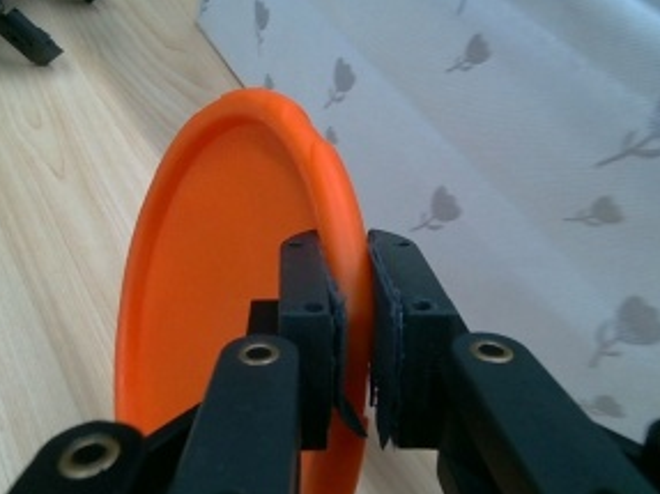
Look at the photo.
Would the disc at (219,295) be more than 20 inches from the camera in this shot? -> no
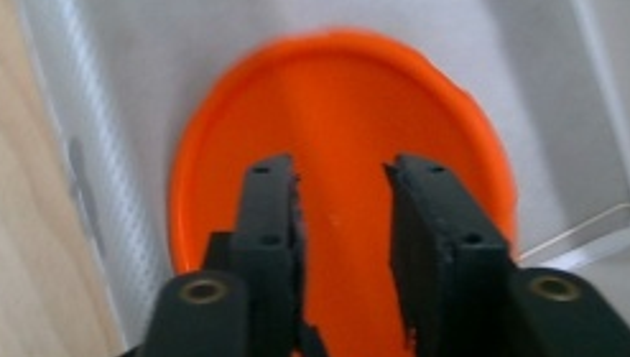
Would the spot at (325,21) be more than 30 inches from the camera in this shot? -> no
